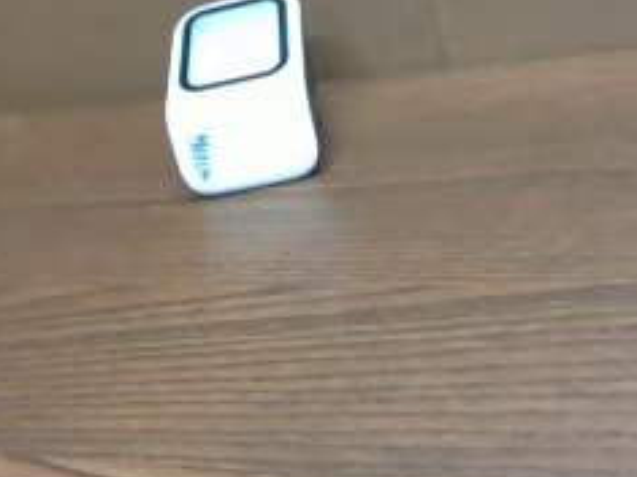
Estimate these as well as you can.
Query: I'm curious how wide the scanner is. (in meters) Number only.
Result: 0.090
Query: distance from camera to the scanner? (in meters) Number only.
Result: 0.534
